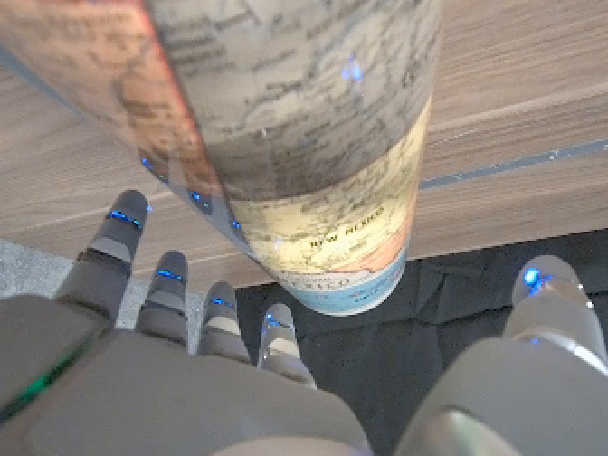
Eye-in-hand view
1. Looking at this photo, what's the depth of the map at 283,89 (cm)? No need to be exact.
7 cm
2. From where the camera sits, does the surface at 35,189 lie nearer than the surface at 482,198? Write 1 for yes and 0 for no.
1
3. Depth reading at the surface at 73,44 (cm)? No need to be exact.
6 cm
4. Which has the lower depth value, the surface at 252,310 or the surface at 458,160?
the surface at 458,160
